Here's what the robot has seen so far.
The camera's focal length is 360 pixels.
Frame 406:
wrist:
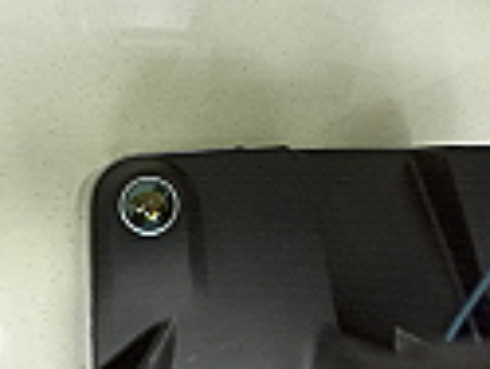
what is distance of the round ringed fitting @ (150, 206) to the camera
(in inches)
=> The camera is 12.6 inches from the round ringed fitting @ (150, 206).
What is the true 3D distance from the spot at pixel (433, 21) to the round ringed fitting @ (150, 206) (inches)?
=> roughly 35.0 inches
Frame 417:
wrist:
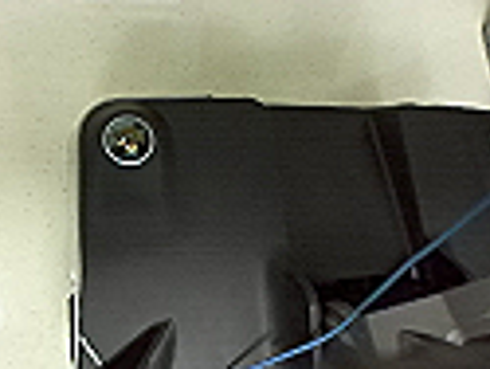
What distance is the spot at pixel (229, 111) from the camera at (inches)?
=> Close to 16.7 inches.
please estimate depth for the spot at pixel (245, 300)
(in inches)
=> It's about 15.0 inches away.
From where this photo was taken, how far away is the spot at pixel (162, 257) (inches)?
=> Depth: 14.8 inches.
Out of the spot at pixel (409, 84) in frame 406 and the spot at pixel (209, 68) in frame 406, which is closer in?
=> I'd say the spot at pixel (209, 68) in frame 406.
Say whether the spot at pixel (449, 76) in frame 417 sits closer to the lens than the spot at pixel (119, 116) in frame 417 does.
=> no
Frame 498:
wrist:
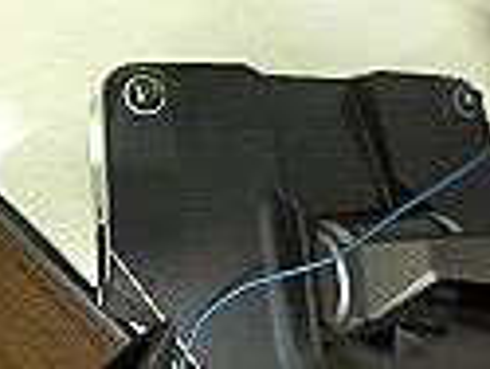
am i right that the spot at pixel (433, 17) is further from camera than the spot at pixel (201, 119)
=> yes
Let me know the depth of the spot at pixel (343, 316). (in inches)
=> About 15.6 inches from the camera.
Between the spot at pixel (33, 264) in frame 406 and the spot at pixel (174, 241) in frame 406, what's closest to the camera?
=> The spot at pixel (174, 241) in frame 406 is nearer the lens.
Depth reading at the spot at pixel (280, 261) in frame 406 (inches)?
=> About 14.0 inches.
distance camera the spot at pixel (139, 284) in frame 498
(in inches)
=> Somewhere near 15.3 inches.
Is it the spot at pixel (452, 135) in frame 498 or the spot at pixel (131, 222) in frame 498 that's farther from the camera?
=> The spot at pixel (452, 135) in frame 498 is the more distant one.
